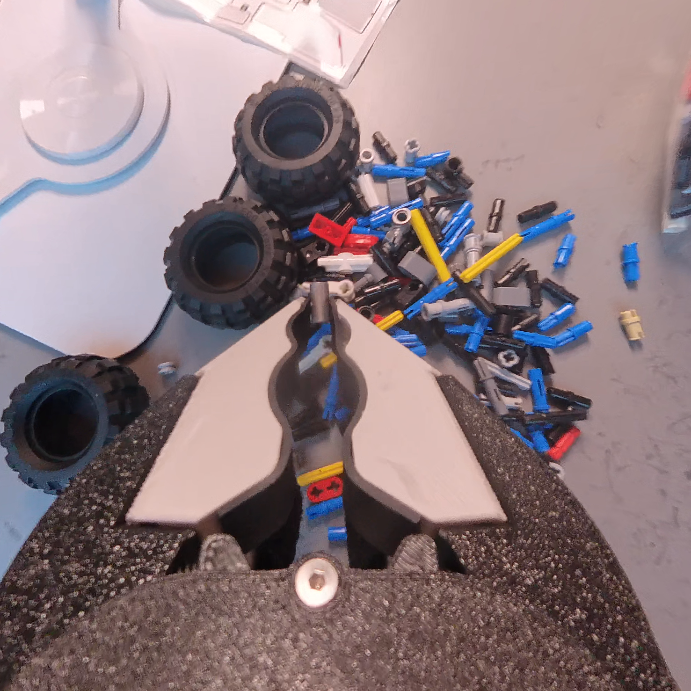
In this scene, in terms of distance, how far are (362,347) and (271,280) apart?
2.33 inches

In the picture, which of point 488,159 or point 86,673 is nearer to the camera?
point 86,673

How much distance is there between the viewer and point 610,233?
0.171 m

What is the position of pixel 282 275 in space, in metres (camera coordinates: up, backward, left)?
(0.029, -0.154, 0.027)

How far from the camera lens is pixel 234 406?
86 mm

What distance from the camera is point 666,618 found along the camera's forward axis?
147mm

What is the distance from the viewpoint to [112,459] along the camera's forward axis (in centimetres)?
7.2

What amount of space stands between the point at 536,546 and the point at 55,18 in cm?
30.8

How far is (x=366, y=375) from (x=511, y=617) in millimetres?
58

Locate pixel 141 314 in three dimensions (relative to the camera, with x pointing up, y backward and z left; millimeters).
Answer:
(15, -170, 95)

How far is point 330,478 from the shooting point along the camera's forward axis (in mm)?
155

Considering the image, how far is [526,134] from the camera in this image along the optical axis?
0.589ft

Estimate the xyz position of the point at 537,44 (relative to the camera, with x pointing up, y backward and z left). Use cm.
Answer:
(14.5, -18.6, -9.1)

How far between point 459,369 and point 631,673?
0.120 m

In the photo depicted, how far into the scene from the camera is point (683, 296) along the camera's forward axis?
0.165 metres

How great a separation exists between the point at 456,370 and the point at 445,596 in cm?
12.0

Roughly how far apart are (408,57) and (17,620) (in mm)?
240

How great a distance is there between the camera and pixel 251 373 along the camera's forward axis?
0.097 meters

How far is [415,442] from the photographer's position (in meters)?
0.079
